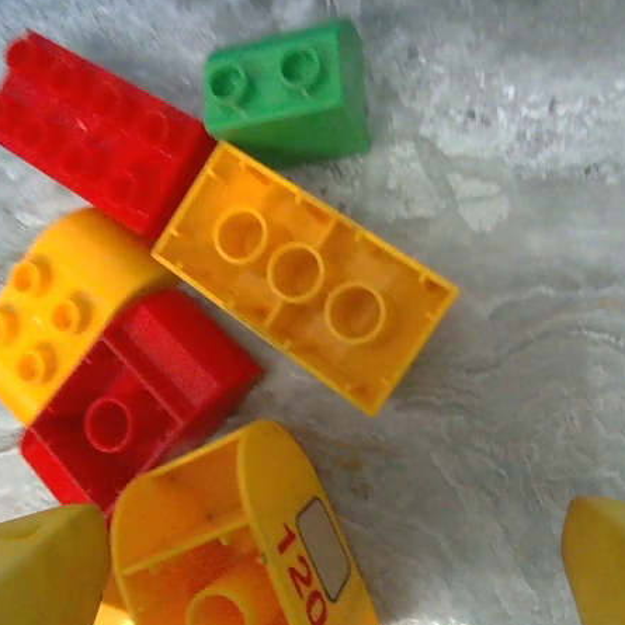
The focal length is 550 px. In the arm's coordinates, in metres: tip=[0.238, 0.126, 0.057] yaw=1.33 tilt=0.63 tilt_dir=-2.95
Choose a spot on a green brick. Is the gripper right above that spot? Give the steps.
Green brick: at (285, 89)
Going straight down, the gripper lands at: (386, 485)
Gap right in the image: about -0.011 m
Gap up in the image: about 0.087 m
Image right, in the arm's axes = (cos(yaw), sin(yaw)) = (cos(1.33), sin(1.33)) = (0.238, 0.971)
Image up, in the arm's axes = (-sin(yaw), cos(yaw)) = (-0.971, 0.238)
Move = gap right * image right + gap up * image up = -0.011 * (0.238, 0.971) + 0.087 * (-0.971, 0.238) = (-0.087, 0.010) m
Target = tip + move = (0.238, 0.126) + (-0.087, 0.010) = (0.151, 0.136) m
Length of the move = sqrt((-0.087)^2 + 0.010^2) = 0.088 m
Lined up (within 0.02 m)? 0.088 >= 0.02, so no
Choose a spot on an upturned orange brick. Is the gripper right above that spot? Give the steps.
Upturned orange brick: at (299, 292)
Going straight down, the gripper lands at: (386, 485)
Gap right in the image: about -0.014 m
Gap up in the image: about 0.046 m
Image right, in the arm's axes = (cos(yaw), sin(yaw)) = (cos(1.33), sin(1.33)) = (0.238, 0.971)
Image up, in the arm's axes = (-sin(yaw), cos(yaw)) = (-0.971, 0.238)
Move = gap right * image right + gap up * image up = -0.014 * (0.238, 0.971) + 0.046 * (-0.971, 0.238) = (-0.048, -0.003) m
Target = tip + move = (0.238, 0.126) + (-0.048, -0.003) = (0.190, 0.123) m
Length of the move = sqrt((-0.048)^2 + (-0.003)^2) = 0.048 m
Lined up (within 0.02 m)? 0.048 >= 0.02, so no
